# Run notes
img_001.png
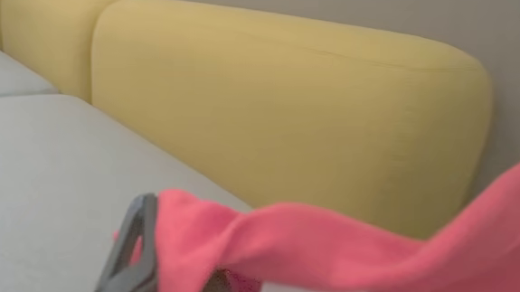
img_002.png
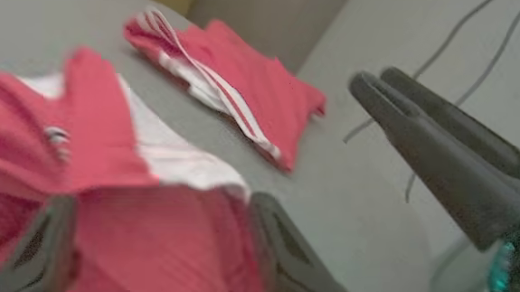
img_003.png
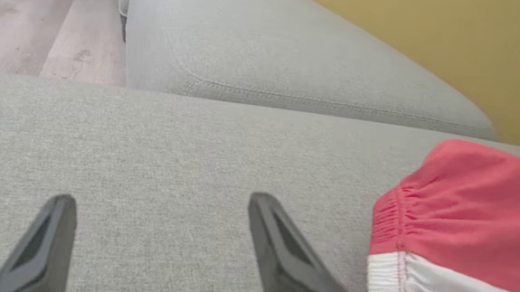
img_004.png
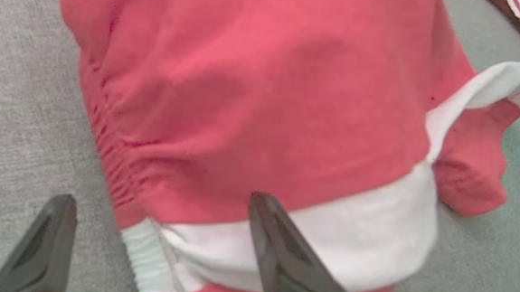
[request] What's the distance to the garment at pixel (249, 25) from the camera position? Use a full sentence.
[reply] The range from the camera to the garment at pixel (249, 25) is 10.9 cm.
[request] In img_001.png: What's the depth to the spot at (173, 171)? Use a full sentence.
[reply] In camera coordinates, the spot at (173, 171) has a depth of 96.3 cm.
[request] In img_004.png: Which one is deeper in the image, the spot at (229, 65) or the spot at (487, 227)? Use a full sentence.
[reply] Comparing how far the spot at (487, 227) and the spot at (229, 65) are from the camera, the farther is the spot at (487, 227).
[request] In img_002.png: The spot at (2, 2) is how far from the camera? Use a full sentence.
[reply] By my estimate, the spot at (2, 2) is 30.5 cm from the camera.
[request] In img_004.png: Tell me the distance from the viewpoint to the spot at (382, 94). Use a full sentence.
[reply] The estimated depth of the spot at (382, 94) from the camera is 11.6 cm.
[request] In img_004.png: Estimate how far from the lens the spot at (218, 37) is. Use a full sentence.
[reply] The camera sees the spot at (218, 37) at a depth of 10.8 cm.
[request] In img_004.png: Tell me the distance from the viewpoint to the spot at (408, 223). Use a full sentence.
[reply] The estimated depth of the spot at (408, 223) from the camera is 11.9 cm.
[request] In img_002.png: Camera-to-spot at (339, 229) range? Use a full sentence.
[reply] The distance between the lens and the spot at (339, 229) is 35.1 cm.
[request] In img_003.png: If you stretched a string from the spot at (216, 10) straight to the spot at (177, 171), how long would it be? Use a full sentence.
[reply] As the crow flies, the spot at (216, 10) to the spot at (177, 171) is 66.4 cm.
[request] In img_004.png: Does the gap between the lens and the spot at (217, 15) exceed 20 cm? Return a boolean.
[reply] false
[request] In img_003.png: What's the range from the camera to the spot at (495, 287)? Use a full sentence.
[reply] By my estimate, the spot at (495, 287) is 19.6 cm from the camera.
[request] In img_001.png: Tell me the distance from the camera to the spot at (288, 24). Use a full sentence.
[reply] Along the camera's viewing axis, the spot at (288, 24) is 96.7 cm out.
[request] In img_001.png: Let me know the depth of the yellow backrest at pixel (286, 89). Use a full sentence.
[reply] The estimated depth of the yellow backrest at pixel (286, 89) from the camera is 86.5 cm.
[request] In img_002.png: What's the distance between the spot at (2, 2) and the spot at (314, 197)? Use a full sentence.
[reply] The distance separating the spot at (2, 2) and the spot at (314, 197) is roughly 28.4 cm.
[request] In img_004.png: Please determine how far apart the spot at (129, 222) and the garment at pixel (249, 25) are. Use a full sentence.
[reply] A string stretched from the spot at (129, 222) to the garment at pixel (249, 25) would measure 5.9 cm.
